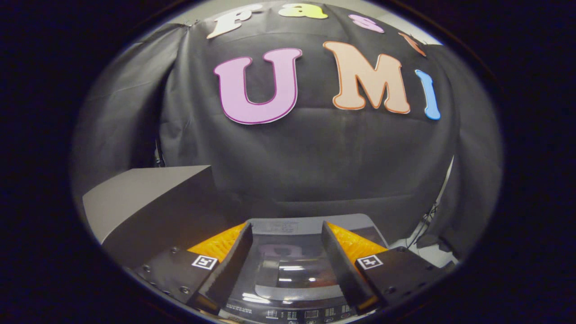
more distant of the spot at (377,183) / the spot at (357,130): the spot at (377,183)
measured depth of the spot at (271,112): 40.3 cm
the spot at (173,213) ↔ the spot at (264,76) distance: 45.8 cm
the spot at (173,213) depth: 14.0 cm
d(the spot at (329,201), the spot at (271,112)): 39.8 cm
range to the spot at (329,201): 51.4 cm
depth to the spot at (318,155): 45.1 cm
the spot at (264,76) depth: 36.5 cm
